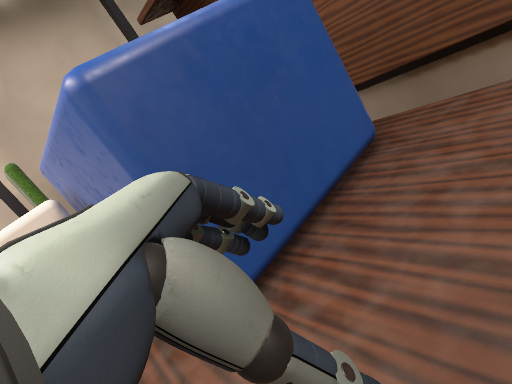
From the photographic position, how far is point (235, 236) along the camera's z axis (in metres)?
0.188

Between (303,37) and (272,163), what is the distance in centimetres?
24.6

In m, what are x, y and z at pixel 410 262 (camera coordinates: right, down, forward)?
(0.172, 0.079, 0.363)

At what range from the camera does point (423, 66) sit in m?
2.509

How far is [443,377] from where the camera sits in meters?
0.249

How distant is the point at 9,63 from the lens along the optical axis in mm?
2226

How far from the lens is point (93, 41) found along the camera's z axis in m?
2.550

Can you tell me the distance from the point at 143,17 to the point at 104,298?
1.746 meters

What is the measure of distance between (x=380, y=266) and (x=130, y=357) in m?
0.368

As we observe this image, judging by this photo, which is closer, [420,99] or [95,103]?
[95,103]

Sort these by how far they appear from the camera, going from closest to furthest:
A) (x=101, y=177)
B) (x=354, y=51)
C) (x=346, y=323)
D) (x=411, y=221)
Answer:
(x=346, y=323) → (x=411, y=221) → (x=101, y=177) → (x=354, y=51)

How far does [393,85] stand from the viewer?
9.021 feet

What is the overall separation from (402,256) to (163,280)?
361mm

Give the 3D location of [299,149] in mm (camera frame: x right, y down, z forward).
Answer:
(74, -72, 551)

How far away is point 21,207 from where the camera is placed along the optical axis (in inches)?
75.37

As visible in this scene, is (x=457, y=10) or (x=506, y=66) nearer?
(x=457, y=10)

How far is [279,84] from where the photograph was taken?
1.762 feet

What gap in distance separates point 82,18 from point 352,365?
3107 millimetres

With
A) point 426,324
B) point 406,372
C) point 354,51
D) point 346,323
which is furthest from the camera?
point 354,51

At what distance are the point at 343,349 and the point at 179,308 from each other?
0.964ft

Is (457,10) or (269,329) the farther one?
(457,10)

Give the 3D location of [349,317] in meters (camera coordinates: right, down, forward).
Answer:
(0.100, 0.134, 0.347)

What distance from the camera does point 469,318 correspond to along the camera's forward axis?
10.83 inches
